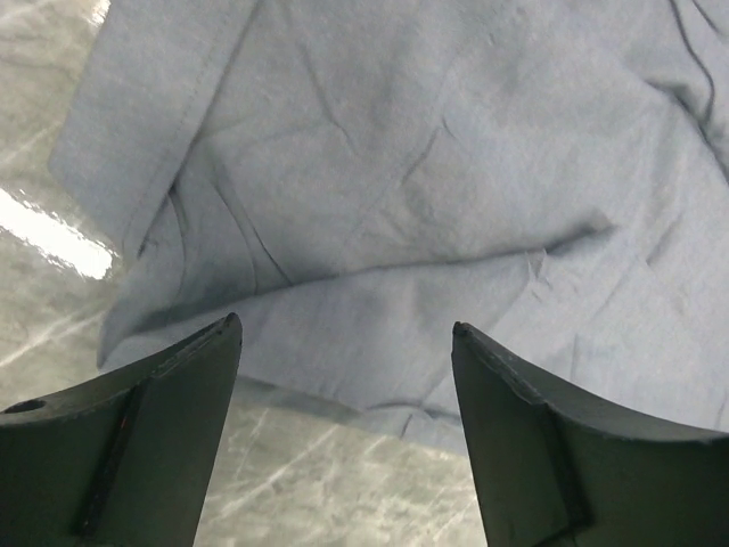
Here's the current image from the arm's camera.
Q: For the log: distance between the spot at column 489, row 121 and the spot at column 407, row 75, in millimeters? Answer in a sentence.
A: distance from the spot at column 489, row 121 to the spot at column 407, row 75 is roughly 56 mm
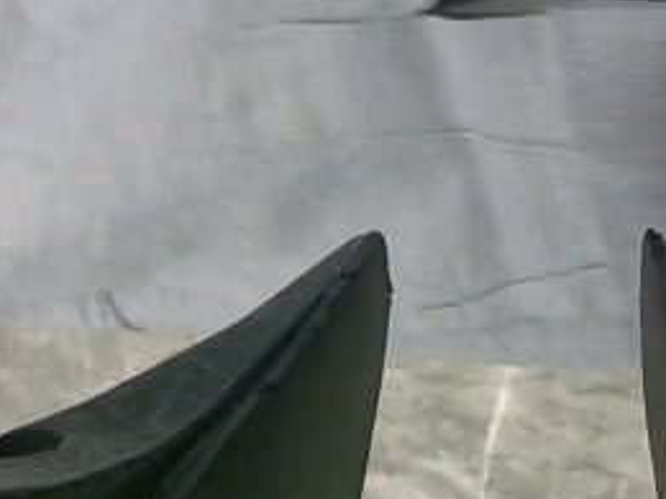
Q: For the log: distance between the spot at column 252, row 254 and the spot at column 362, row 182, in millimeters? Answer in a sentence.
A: distance from the spot at column 252, row 254 to the spot at column 362, row 182 is roughly 50 mm
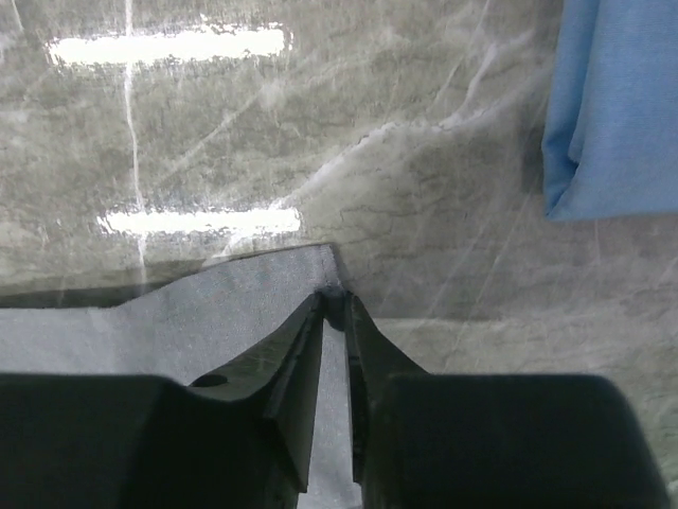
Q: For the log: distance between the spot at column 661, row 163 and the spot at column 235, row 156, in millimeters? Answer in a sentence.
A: distance from the spot at column 661, row 163 to the spot at column 235, row 156 is roughly 114 mm
